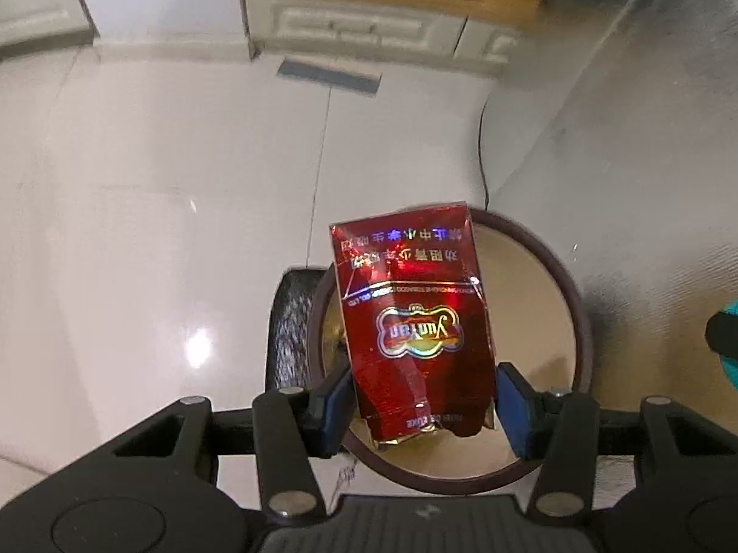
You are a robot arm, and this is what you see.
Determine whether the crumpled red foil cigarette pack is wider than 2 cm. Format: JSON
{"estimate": true}

